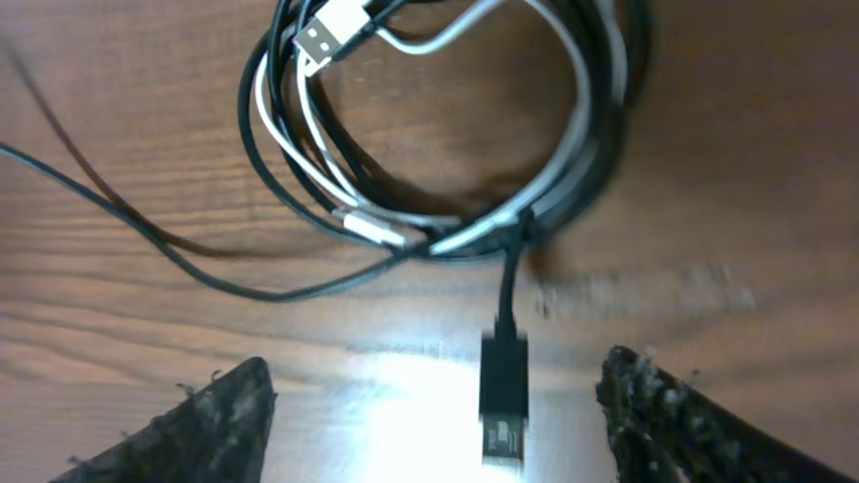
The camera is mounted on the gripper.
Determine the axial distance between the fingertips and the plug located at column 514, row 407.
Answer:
That'd be 2.6 centimetres.
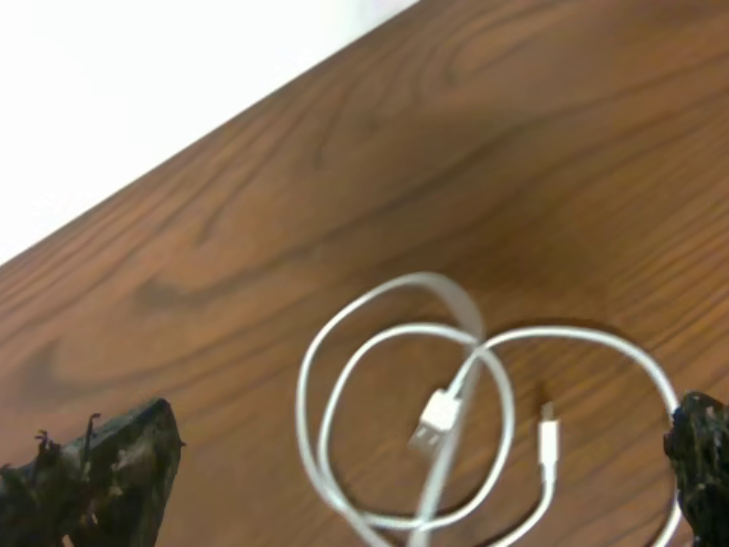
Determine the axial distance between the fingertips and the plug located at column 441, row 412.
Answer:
That'd be 10.1 centimetres.
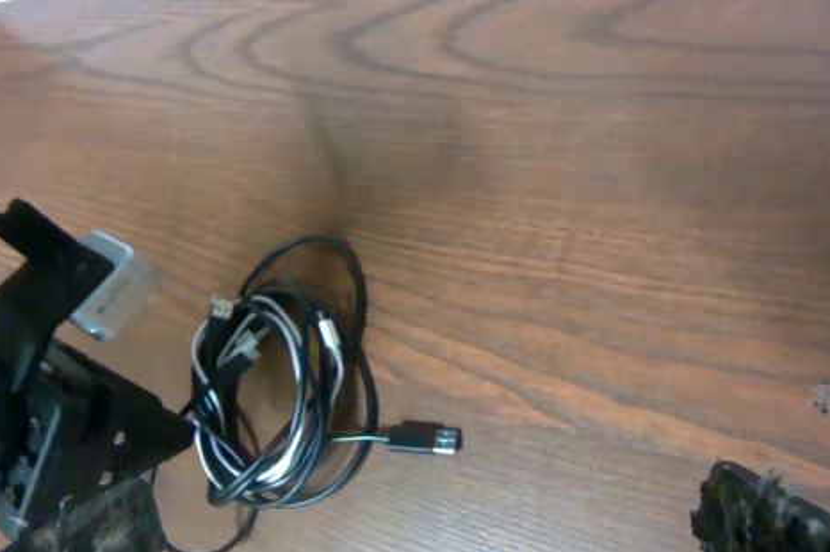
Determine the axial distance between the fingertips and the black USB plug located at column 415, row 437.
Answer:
That'd be 20.0 centimetres.
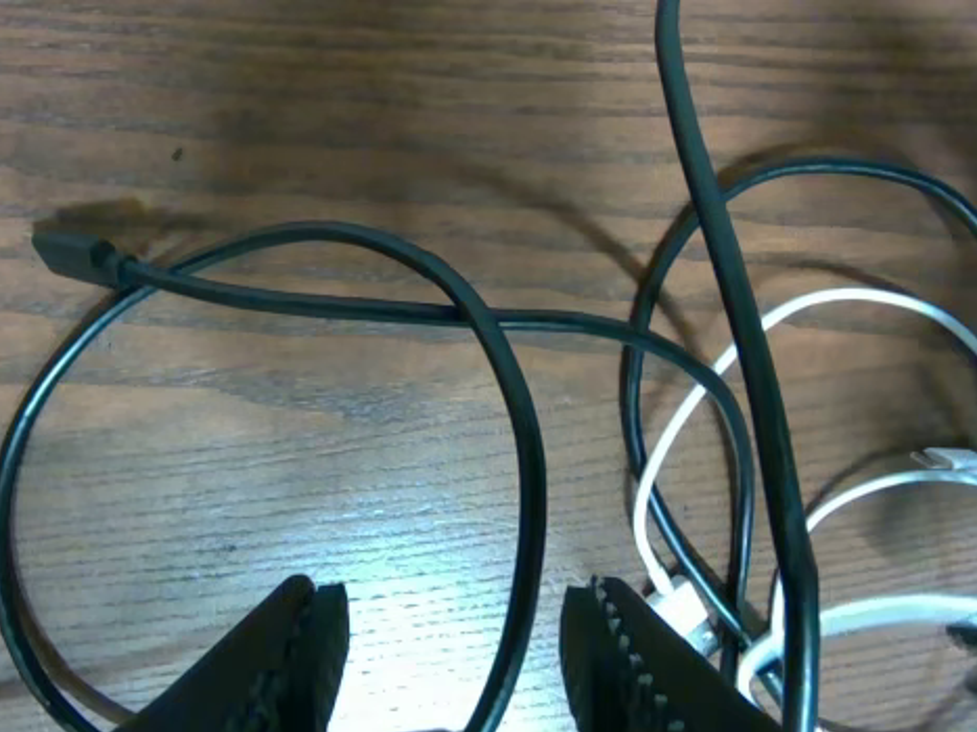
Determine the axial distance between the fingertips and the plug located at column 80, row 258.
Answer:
That'd be 8.3 centimetres.
